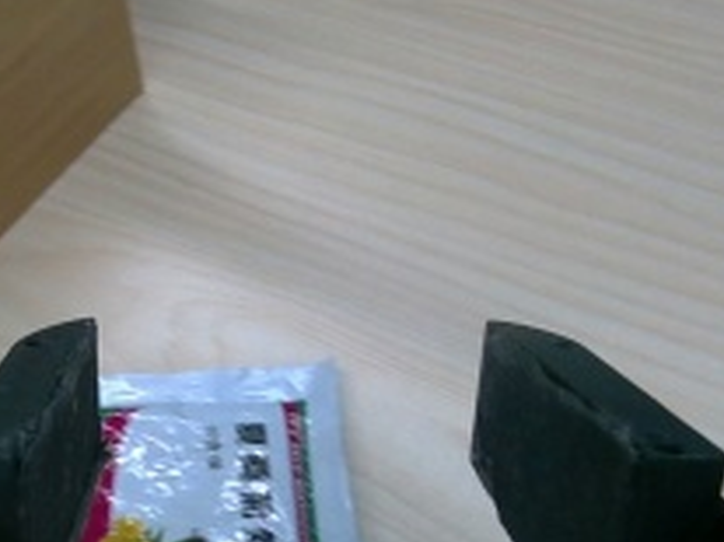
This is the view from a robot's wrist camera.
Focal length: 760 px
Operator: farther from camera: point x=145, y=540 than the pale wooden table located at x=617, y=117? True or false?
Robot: false
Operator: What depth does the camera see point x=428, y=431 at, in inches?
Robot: 7.6 in from the camera.
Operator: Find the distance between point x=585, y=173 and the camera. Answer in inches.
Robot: About 9.9 in.
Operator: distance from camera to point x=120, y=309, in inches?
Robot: Approximately 8.1 in.
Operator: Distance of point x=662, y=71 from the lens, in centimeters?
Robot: I'd say 28.3 cm.
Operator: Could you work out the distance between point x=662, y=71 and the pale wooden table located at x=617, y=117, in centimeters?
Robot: Straight line: 3.0 cm.
